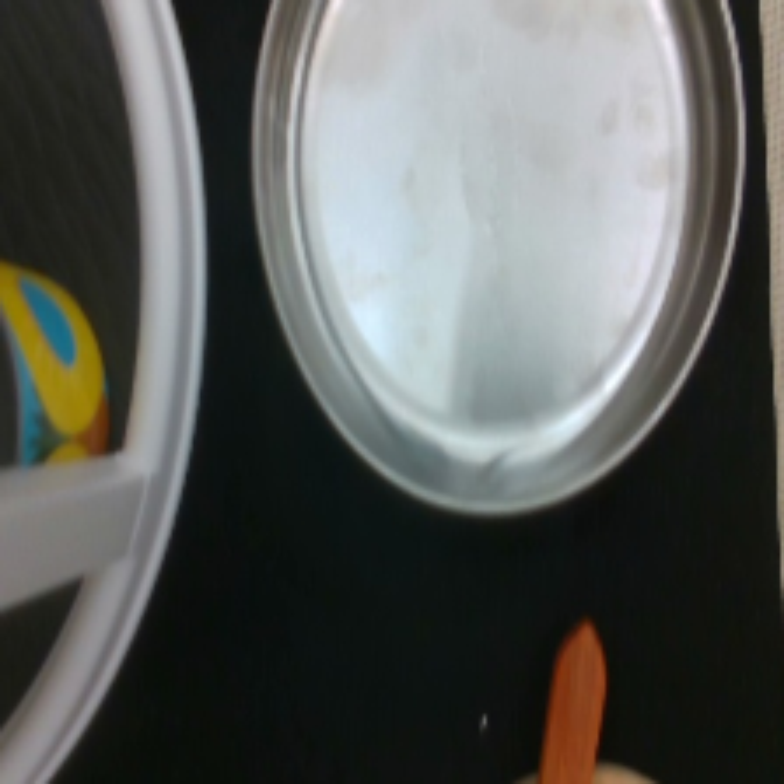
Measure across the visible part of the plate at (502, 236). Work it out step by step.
True span ≈ 15.8 cm
Opposite edges: (264, 259), (729, 259)
Apparent span = 729 - 264 = 465 px
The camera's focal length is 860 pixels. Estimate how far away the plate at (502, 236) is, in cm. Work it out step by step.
Depth = focal length × true span / apparent span = 860 × 15.8 / 465 = 29.2 cm
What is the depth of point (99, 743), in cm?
31.0
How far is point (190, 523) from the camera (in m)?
0.309
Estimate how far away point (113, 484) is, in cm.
24.2
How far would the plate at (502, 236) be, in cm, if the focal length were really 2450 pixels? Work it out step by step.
Depth = focal length × true span / apparent span = 2450 × 15.8 / 465 = 83.2 cm
